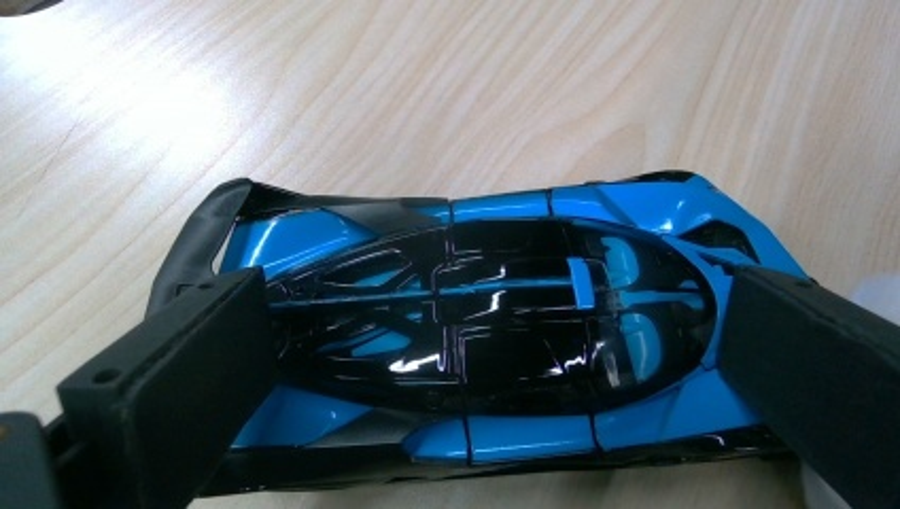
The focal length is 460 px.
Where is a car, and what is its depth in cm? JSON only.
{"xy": [497, 323], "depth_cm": 8.3}
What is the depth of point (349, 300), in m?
0.086
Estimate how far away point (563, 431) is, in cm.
8.8
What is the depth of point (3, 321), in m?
0.132
